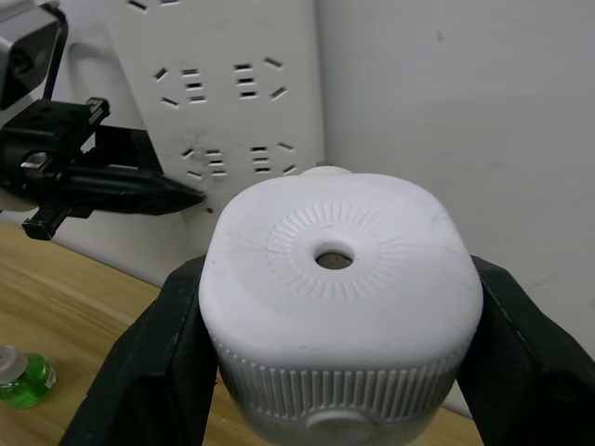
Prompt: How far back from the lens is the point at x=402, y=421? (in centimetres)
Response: 6.8

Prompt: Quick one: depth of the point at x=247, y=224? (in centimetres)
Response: 8.1

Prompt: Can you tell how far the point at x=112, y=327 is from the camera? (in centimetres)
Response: 42.2

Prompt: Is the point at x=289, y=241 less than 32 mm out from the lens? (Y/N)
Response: N.

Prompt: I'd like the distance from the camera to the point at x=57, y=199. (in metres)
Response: 0.182

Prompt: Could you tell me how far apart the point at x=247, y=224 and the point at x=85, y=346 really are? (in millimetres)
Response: 421

